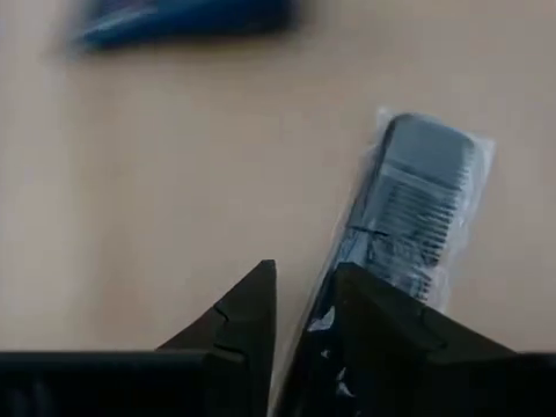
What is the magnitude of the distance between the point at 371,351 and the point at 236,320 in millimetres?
30

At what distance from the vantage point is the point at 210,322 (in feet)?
0.22

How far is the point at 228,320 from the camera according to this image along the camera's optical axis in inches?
2.72

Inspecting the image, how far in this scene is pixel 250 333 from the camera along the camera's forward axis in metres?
0.06

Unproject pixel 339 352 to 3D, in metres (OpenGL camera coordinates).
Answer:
(0.016, -0.038, -0.100)

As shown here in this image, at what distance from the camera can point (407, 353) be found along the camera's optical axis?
0.06m

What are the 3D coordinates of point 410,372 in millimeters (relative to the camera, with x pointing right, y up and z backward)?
(22, -27, -62)

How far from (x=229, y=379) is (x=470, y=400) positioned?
30mm

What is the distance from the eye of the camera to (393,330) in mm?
68

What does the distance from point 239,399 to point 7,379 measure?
0.090 feet

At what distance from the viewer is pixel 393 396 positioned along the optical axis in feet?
0.23

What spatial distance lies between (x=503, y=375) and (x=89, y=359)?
0.04m

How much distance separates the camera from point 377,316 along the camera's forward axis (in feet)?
0.24

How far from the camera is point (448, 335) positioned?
0.210 ft

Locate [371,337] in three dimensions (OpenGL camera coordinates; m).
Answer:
(0.019, -0.027, -0.078)

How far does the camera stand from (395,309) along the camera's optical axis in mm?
74
